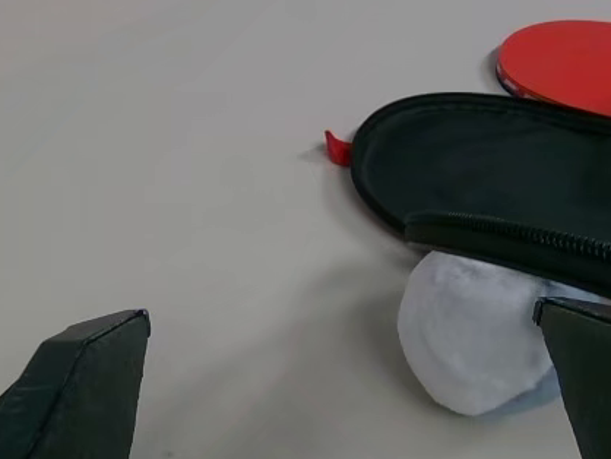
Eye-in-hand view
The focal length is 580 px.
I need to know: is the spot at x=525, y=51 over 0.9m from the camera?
No.
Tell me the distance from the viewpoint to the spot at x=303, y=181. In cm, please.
31.1
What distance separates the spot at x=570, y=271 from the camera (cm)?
12.3
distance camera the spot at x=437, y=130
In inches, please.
13.8
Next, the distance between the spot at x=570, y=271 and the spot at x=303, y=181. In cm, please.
19.9
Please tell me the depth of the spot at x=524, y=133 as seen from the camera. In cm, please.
35.2
